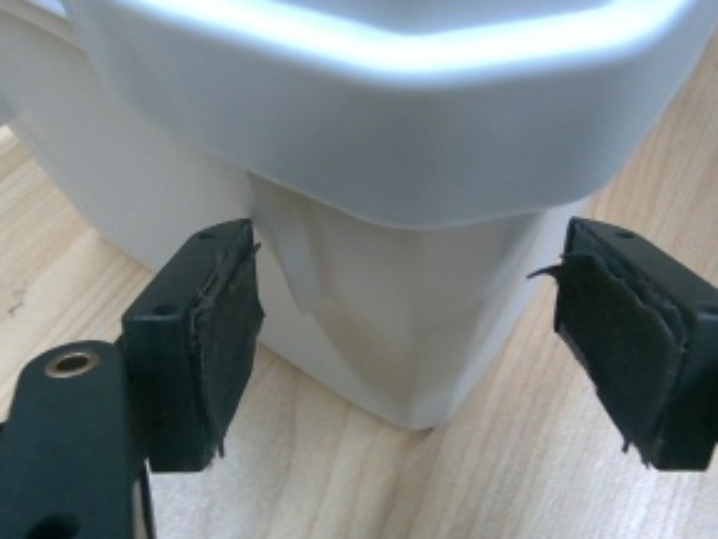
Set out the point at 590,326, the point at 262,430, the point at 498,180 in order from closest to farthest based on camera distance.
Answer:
the point at 498,180, the point at 590,326, the point at 262,430

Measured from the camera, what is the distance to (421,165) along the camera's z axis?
0.060 m

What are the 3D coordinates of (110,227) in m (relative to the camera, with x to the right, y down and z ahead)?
(-0.089, -0.015, 0.194)

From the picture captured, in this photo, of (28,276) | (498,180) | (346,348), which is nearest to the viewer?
(498,180)

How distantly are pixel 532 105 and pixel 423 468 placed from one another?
4.98 inches

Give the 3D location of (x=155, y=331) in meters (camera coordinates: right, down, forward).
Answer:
(-0.027, 0.008, 0.072)

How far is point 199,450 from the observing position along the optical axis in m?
0.078

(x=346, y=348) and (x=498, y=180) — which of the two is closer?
(x=498, y=180)

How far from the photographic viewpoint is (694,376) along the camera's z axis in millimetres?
71

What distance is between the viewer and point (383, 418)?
163 millimetres

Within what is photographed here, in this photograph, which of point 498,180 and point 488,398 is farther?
point 488,398

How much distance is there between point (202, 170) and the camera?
0.347 feet

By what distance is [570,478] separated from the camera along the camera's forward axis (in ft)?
0.502

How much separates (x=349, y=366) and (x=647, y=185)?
5.74 inches

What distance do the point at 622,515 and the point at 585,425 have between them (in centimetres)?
2.5

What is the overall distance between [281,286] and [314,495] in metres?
0.064

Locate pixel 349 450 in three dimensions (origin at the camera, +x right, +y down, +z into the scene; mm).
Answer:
(-3, 54, 161)

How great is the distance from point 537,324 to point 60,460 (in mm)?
154

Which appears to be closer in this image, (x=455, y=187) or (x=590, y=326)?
(x=455, y=187)

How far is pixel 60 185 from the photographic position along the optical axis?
0.638 feet

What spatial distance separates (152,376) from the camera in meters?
0.074

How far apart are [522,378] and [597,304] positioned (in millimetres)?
83

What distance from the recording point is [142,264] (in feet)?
0.661
